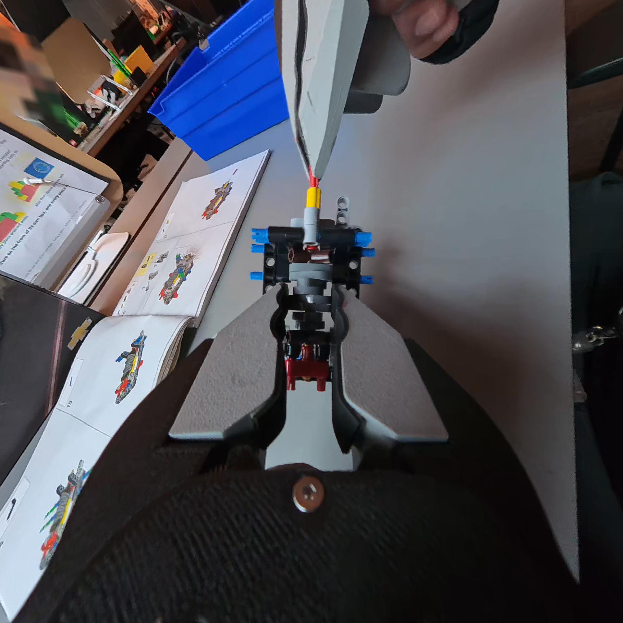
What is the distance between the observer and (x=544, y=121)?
0.18 metres

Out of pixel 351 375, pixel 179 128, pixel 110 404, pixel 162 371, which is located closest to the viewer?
pixel 351 375

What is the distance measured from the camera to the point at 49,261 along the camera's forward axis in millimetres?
370

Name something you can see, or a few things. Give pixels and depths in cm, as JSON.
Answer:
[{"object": "open instruction booklet", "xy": [189, 242], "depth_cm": 35.2}, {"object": "printed sheet", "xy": [47, 205], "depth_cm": 39.6}]

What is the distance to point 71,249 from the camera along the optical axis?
1.285ft

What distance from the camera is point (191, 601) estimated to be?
38 millimetres

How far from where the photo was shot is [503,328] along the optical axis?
13.9 cm

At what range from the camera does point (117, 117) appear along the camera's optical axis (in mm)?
1439

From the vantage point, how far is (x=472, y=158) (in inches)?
7.78

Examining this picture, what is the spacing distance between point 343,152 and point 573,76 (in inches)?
7.61

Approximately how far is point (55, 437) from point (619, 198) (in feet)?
2.06

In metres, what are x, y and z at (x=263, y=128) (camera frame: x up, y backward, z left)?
(0.289, -0.413, 0.076)

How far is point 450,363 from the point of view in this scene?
14.3 cm

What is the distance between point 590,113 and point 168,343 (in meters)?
1.48

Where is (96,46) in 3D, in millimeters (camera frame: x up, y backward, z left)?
(1495, -1473, 1209)

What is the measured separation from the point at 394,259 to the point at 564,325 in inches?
3.95

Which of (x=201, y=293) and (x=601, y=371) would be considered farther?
(x=201, y=293)

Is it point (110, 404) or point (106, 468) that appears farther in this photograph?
point (110, 404)
